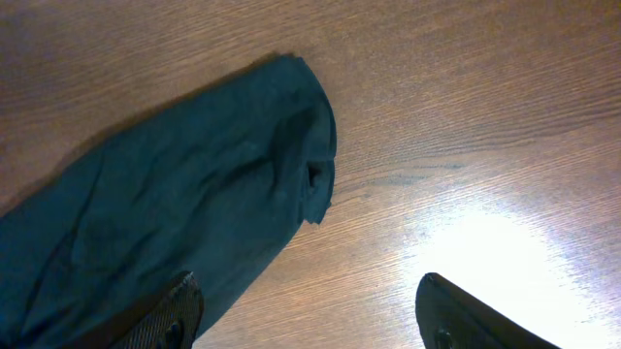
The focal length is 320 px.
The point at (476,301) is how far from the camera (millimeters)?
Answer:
Close to 71 mm.
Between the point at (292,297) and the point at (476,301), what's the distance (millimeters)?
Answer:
roughly 279 mm
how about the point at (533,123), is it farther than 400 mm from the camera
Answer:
no
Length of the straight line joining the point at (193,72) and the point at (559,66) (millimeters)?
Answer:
Estimated: 353 mm.
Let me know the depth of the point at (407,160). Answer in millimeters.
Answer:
Roughly 311 mm.
